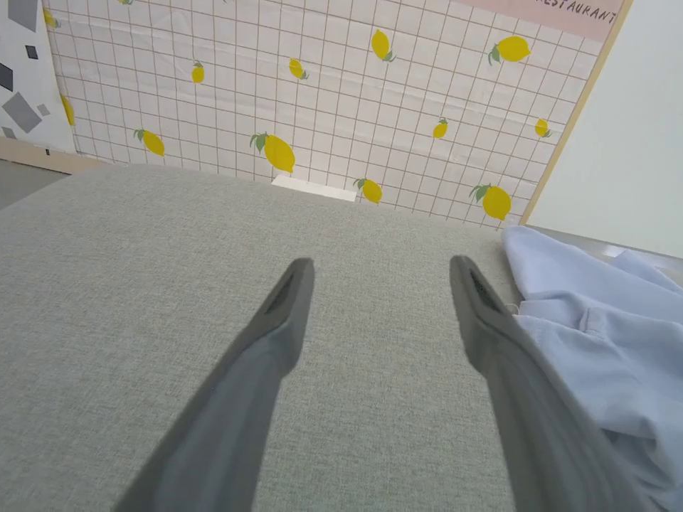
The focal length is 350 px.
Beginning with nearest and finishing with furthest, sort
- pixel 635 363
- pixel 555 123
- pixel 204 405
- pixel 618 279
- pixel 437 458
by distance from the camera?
1. pixel 204 405
2. pixel 437 458
3. pixel 635 363
4. pixel 618 279
5. pixel 555 123

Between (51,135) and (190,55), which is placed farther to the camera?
(51,135)

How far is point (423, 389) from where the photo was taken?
219 mm

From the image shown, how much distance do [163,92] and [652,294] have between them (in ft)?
3.40

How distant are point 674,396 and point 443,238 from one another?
0.23 meters

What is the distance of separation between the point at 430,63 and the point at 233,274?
0.70 metres

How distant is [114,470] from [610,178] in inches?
50.31

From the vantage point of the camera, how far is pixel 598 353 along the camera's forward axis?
0.22 m

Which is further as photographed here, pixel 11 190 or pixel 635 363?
pixel 11 190

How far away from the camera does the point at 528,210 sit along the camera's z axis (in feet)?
2.95

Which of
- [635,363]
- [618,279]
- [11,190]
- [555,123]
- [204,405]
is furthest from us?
[11,190]

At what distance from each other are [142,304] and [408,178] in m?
0.77

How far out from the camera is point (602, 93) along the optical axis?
853 mm

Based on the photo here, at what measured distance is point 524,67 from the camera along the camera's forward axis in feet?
2.36

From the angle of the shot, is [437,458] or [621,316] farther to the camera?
[621,316]

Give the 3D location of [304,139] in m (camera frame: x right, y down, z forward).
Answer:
(-0.095, -0.302, 0.893)

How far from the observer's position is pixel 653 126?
87.7cm

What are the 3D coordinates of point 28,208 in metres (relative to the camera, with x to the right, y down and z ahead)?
(-0.299, -0.046, 0.341)

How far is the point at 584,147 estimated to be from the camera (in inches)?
37.05

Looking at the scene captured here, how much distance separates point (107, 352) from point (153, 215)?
0.16m

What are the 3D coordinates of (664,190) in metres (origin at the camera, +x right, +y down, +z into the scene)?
(1.000, -0.203, 0.969)

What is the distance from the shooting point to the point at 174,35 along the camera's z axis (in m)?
0.80

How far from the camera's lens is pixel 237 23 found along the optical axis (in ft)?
2.49
